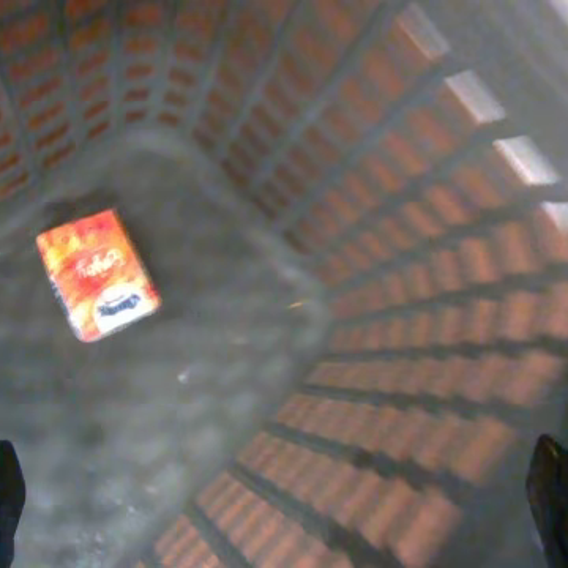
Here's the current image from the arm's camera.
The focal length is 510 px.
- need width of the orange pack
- 6.2 cm
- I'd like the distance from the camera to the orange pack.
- 36.2 cm
